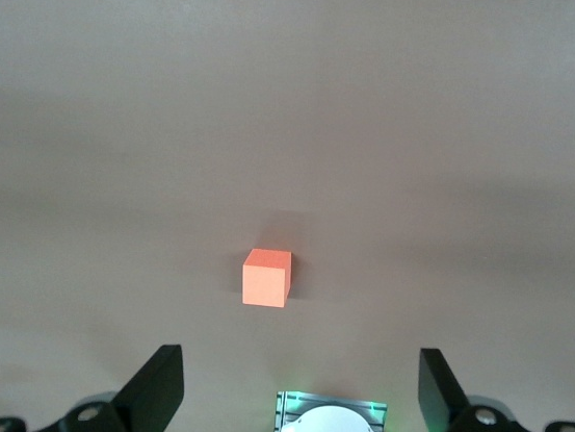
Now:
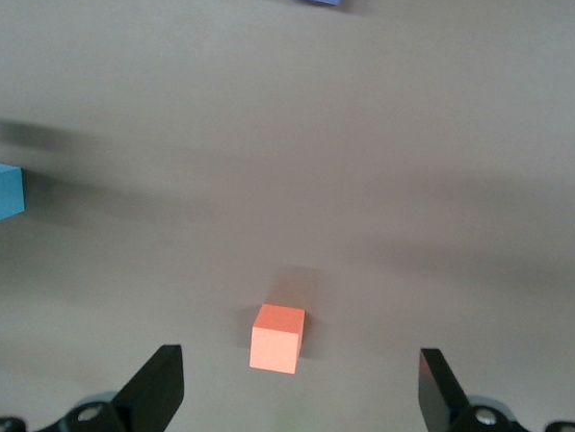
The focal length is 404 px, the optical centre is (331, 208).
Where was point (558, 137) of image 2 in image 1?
[510, 73]
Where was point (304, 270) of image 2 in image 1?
[288, 213]
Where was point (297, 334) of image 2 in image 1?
[286, 270]
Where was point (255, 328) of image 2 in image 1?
[245, 266]
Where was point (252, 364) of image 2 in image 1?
[244, 301]
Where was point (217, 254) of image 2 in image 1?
[209, 203]
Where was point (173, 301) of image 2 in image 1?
[171, 251]
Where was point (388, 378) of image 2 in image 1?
[373, 312]
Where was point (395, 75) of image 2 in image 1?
[358, 24]
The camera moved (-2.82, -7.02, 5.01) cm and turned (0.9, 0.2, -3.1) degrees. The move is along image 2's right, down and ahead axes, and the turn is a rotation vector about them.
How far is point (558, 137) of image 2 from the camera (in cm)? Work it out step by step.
In image 1: (510, 73)
Lens distortion: small
Without the rotation = (510, 73) rotated by (-0.9, -0.2, 3.1) degrees = (514, 90)
Disparity in y = 90 − 137 = -47 px
Pixels from centre = 90 − 208 = -118 px
Depth = (focal length × move down − pixels from centre × move ahead) ÷ disparity = (404 × (-7.02) − (-118) × 5.01) ÷ (-47) = (-2836.08 − (-591.18)) ÷ (-47) = -2244.9 ÷ (-47) = 47.8 cm
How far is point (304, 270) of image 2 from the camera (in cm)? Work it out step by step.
In image 1: (288, 213)
Lens distortion: small
Without the rotation = (288, 213) rotated by (-0.9, -0.2, 3.1) degrees = (286, 217)
Disparity in y = 217 − 270 = -53 px
Pixels from centre = 217 − 208 = 9 px
Depth = (focal length × move down − pixels from centre × move ahead) ÷ disparity = (404 × (-7.02) − 9 × 5.01) ÷ (-53) = (-2836.08 − 45.09) ÷ (-53) = -2881.17 ÷ (-53) = 54.4 cm
